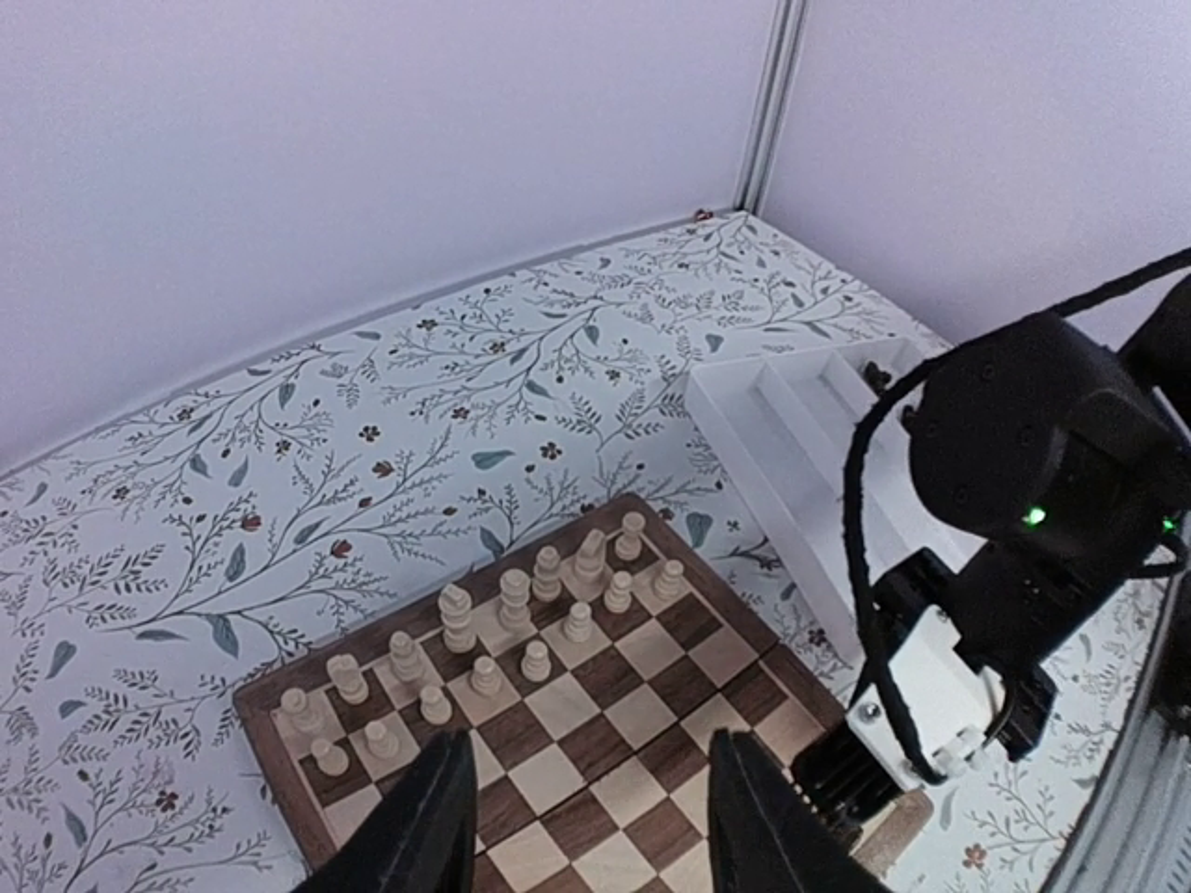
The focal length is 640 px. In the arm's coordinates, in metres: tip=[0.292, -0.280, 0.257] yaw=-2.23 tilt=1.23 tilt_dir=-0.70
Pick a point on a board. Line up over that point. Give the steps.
Board: at (588, 754)
Spot straight below the gripper: (537, 879)
Error right in the picture ≈ 0.024 m
Error up in the picture ≈ 0.068 m
Picture right, in the arm's axes = (cos(yaw), sin(yaw)) = (cos(-2.23), sin(-2.23)) = (-0.612, -0.790)
Picture up, in the arm's axes = (-sin(yaw), cos(yaw)) = (0.790, -0.612)
Move = error right × picture right + error up × picture up = 0.024 × (-0.612, -0.790) + 0.068 × (0.790, -0.612) = (0.039, -0.061) m
Target = tip + move = (0.292, -0.280) + (0.039, -0.061) = (0.331, -0.341) m
Distance to move = √(0.039² + (-0.061)²) = 0.072 m
Lined up before the move (within 0.02 m)? 0.072 ≥ 0.02, so no
